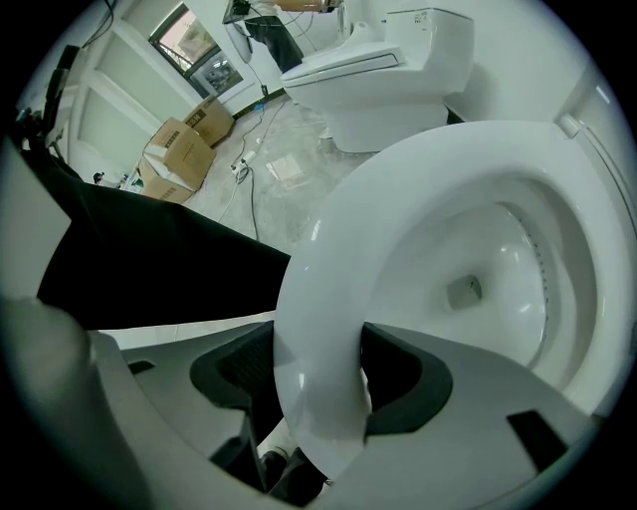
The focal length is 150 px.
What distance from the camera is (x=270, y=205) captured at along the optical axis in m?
0.698

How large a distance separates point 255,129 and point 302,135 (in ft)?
2.047

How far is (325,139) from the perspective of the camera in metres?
0.737

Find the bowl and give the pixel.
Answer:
(477, 280)

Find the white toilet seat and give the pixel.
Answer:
[329,300]

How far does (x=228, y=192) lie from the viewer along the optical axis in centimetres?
86.0

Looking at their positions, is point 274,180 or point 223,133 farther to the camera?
point 223,133

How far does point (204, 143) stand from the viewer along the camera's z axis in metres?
1.030

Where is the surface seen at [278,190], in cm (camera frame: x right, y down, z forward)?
(-20.2, -30.6, 71.4)

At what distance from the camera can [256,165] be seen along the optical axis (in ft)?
2.793

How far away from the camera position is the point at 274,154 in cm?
83.0

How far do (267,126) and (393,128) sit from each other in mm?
1063

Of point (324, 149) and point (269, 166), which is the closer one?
point (324, 149)

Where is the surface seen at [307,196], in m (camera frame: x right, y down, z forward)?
(-0.050, -0.245, 0.648)

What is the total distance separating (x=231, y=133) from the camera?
1.241m

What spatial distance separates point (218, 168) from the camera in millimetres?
1040

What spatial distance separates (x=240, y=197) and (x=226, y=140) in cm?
106.0

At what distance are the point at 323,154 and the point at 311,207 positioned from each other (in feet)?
1.086

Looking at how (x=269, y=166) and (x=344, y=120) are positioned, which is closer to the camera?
(x=344, y=120)
